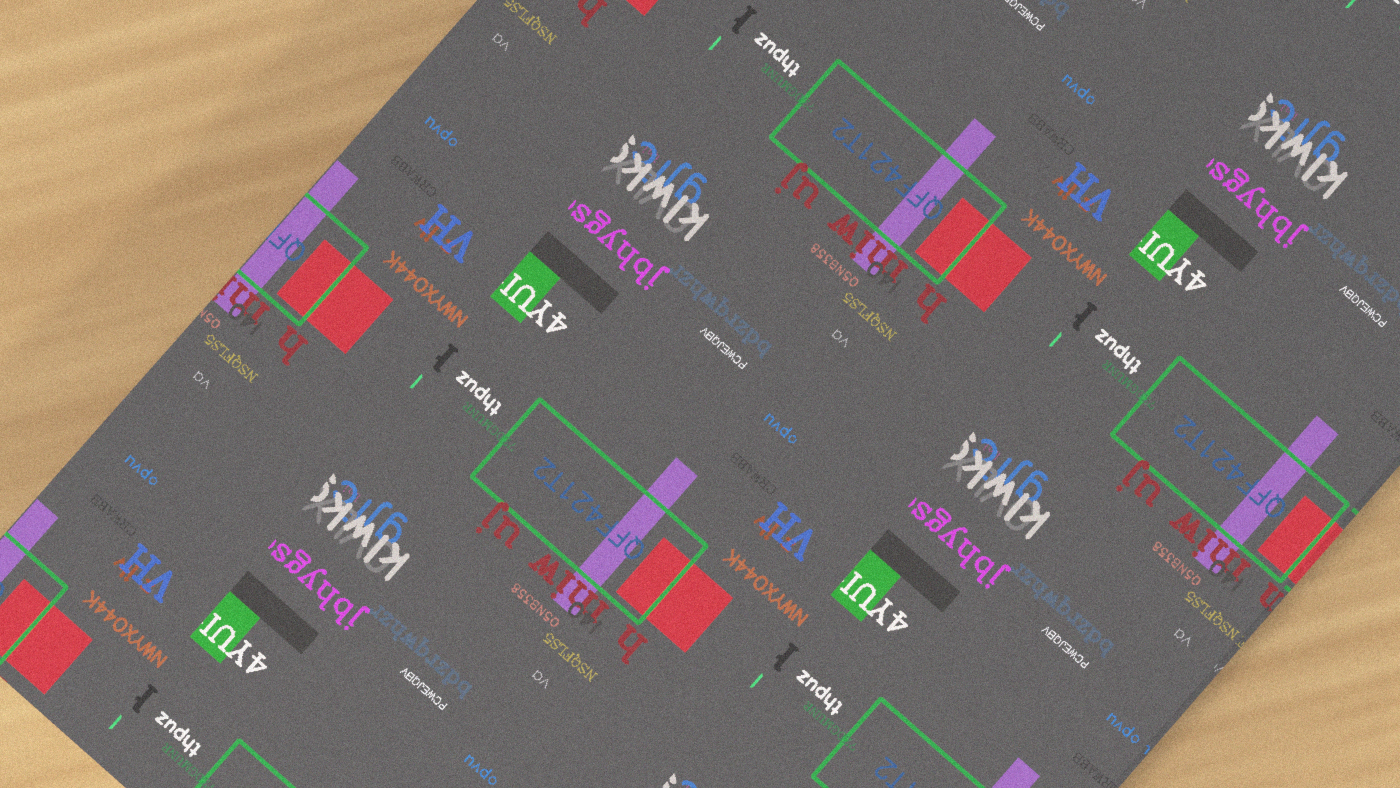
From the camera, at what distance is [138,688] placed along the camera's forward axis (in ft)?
2.440

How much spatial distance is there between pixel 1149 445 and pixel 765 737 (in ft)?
0.217

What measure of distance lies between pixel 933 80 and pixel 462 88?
0.213ft

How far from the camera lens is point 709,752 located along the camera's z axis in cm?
74.2

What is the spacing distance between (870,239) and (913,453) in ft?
0.099

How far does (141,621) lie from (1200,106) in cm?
16.2

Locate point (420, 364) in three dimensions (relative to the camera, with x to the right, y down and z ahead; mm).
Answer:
(-38, -4, 746)

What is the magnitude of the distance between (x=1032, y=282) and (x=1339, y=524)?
54mm

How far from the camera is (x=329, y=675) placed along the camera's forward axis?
2.439 ft

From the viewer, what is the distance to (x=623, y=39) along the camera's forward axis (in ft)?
2.457

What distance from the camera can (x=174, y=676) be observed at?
0.744m

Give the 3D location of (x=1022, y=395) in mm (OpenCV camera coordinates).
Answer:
(44, 0, 745)

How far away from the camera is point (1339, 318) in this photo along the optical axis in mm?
745

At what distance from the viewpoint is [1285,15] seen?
748 millimetres

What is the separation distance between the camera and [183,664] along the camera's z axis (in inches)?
29.28

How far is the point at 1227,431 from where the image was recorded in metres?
0.744

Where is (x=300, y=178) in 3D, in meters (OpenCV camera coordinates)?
(-0.057, -0.031, 0.771)

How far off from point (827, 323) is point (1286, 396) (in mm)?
64
